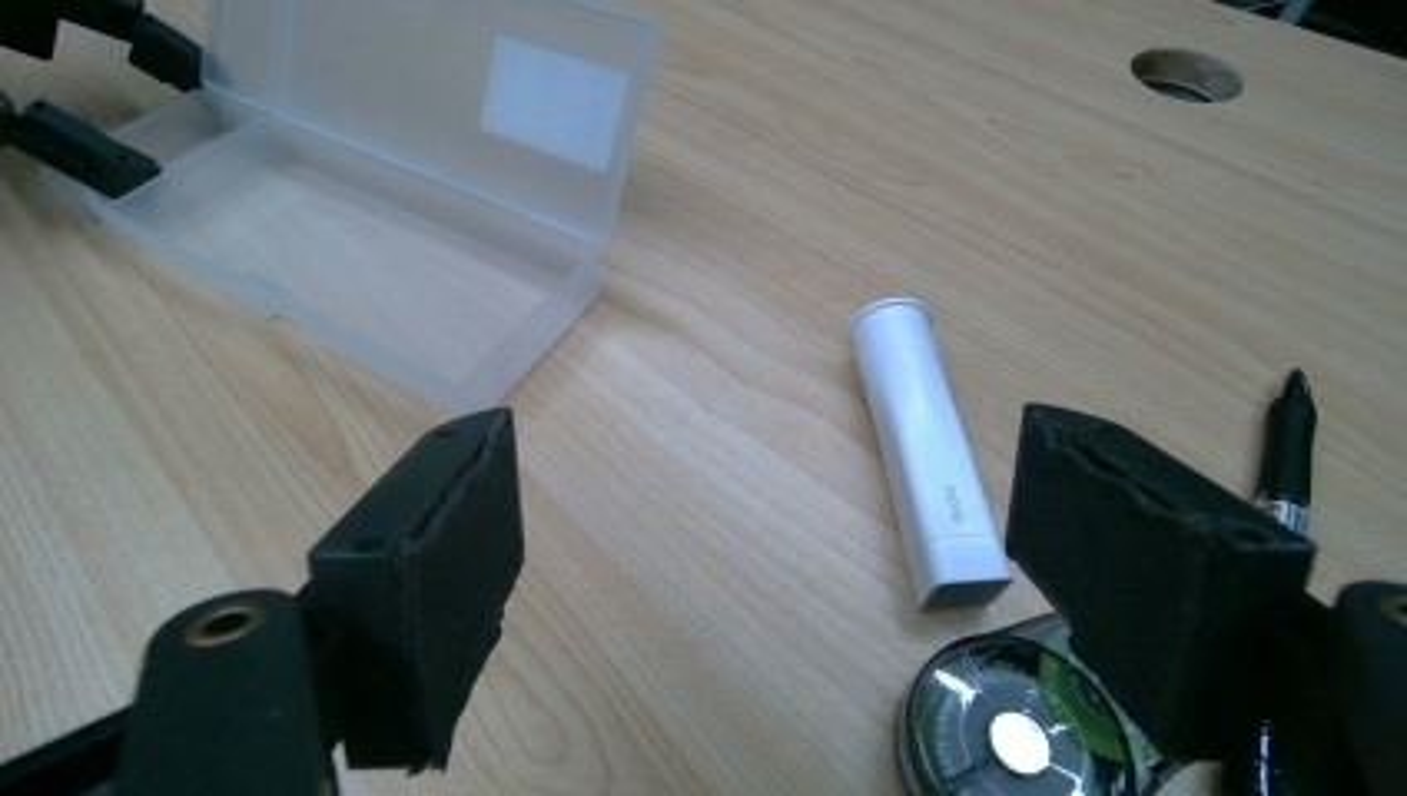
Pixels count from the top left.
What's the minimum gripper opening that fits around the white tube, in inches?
Probably around 0.9 inches.

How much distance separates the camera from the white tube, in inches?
Close to 7.4 inches.

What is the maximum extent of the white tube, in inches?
That's around 3.5 inches.

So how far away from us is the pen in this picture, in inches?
About 8.1 inches from the camera.

